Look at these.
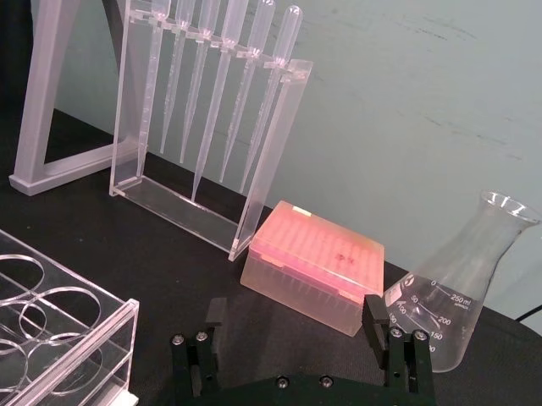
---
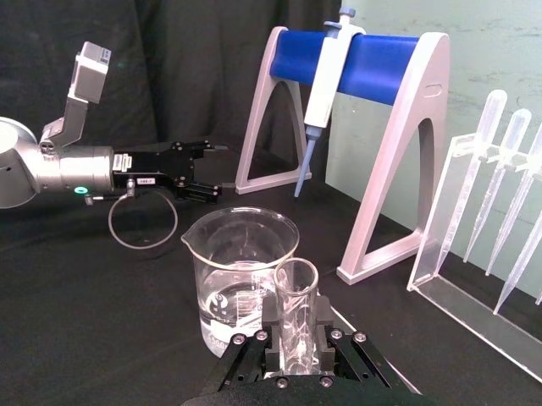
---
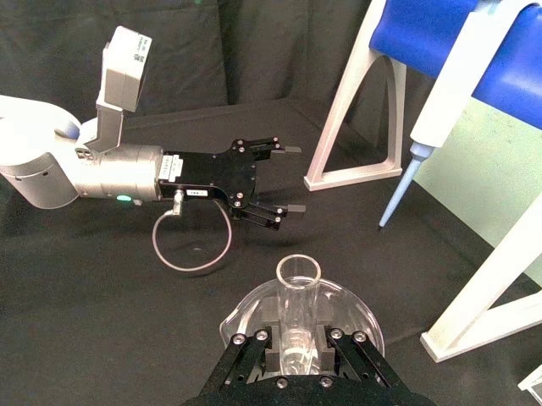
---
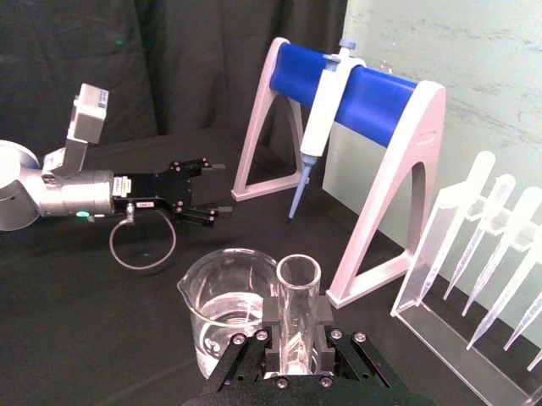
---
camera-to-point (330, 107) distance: 39.8 centimeters.
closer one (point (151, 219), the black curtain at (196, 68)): Point (151, 219).
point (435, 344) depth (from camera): 39.1 centimeters.
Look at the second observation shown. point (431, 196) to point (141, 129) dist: 66.8 centimeters.
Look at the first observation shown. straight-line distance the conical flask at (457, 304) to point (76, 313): 28.1 centimeters.
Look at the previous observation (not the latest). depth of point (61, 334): 32.4 centimeters.
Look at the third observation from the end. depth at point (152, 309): 36.1 centimeters.
